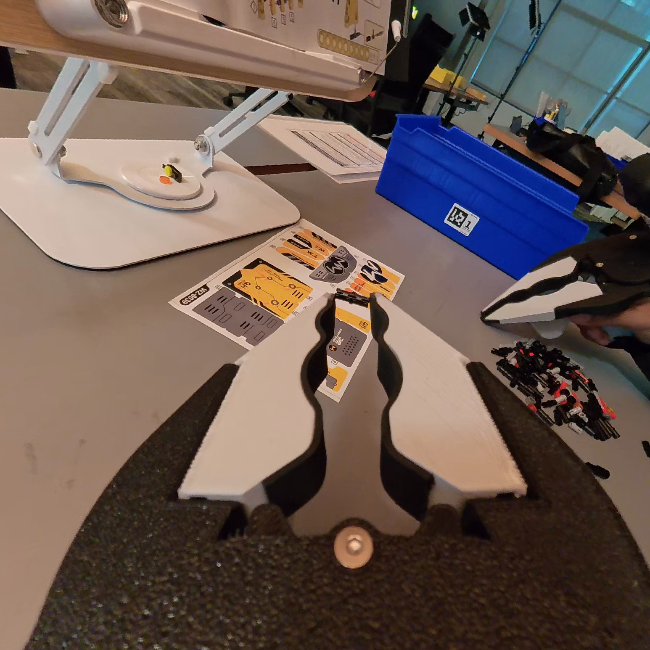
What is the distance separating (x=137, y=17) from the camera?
5.64 inches

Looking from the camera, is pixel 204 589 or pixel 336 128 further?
pixel 336 128

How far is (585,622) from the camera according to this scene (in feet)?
0.133

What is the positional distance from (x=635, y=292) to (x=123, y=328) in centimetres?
38.6

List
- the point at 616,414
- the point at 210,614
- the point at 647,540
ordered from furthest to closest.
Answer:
the point at 616,414, the point at 647,540, the point at 210,614

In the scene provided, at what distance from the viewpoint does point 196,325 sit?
0.743ft

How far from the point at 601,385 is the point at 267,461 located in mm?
411

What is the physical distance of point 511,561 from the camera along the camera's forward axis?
47mm

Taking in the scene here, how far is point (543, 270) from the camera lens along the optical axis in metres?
0.331

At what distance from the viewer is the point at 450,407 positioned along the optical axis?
7.9 cm

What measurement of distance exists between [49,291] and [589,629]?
0.263 metres

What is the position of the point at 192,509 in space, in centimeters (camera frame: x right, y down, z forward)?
(-2.3, 3.3, 6.3)

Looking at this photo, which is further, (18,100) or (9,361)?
(18,100)

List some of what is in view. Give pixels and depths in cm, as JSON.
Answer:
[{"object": "small black pin", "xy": [351, 297], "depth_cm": 30.2}, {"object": "white stand", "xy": [83, 211], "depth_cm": 26.4}, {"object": "blue bin", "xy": [476, 198], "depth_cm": 43.2}]

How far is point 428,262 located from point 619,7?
7331mm

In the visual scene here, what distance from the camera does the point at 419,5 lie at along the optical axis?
461.3 centimetres

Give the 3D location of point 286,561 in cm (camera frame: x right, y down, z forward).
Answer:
(-0.5, 3.5, 5.0)

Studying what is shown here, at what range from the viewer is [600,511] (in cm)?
5.5
